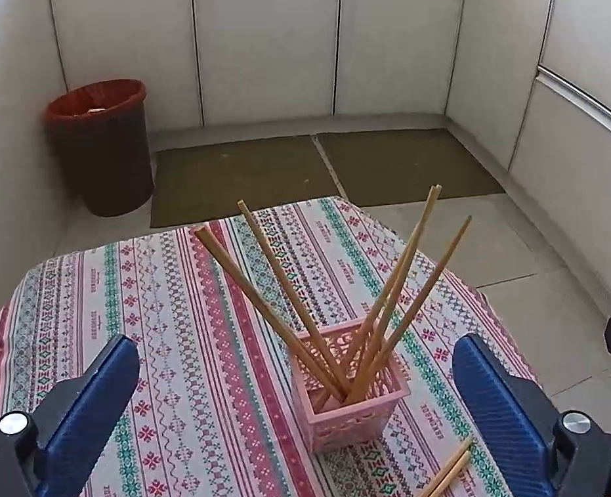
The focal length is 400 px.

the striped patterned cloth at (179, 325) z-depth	42.7 centimeters.
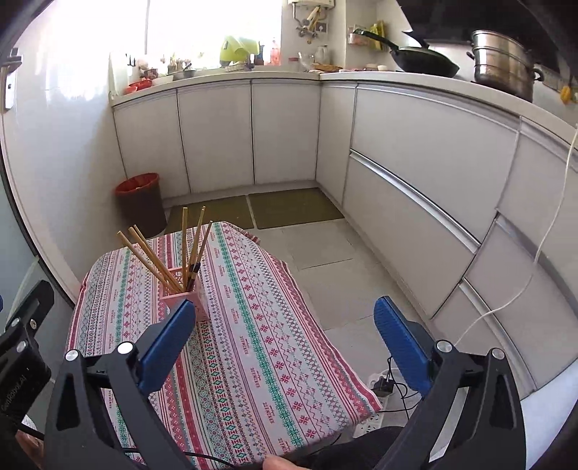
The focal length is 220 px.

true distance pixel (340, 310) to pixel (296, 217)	61.3 centimeters.
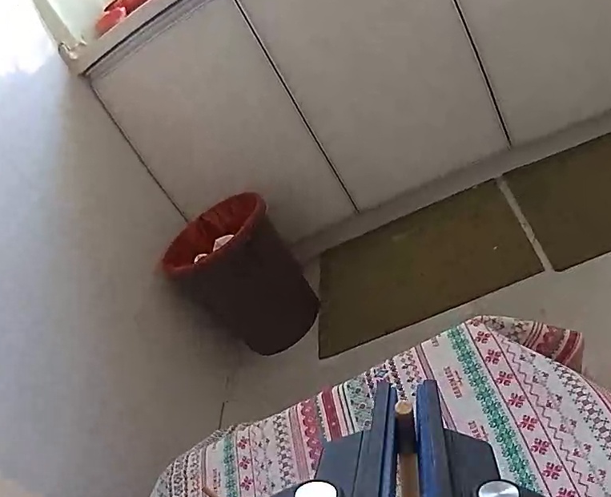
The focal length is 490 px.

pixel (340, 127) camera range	107.6 centimeters.
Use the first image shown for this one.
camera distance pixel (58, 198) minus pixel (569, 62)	21.6 centimeters.
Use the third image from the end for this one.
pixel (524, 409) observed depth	7.6 centimeters.
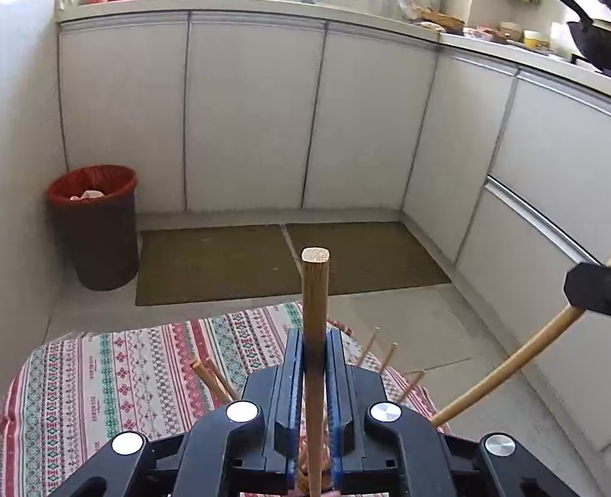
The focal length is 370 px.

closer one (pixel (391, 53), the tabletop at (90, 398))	The tabletop at (90, 398).
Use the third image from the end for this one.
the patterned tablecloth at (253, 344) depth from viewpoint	38.7 centimeters.
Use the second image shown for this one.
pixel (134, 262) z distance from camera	54.0 centimeters.
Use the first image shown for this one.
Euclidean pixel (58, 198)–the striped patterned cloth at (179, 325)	72.0 centimeters.
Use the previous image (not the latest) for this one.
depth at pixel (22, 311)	68.0 centimeters.
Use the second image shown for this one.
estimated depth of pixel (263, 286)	50.4 centimeters.
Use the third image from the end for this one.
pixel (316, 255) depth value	97.0 centimeters.
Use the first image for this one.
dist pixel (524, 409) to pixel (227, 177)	108.3 centimeters.
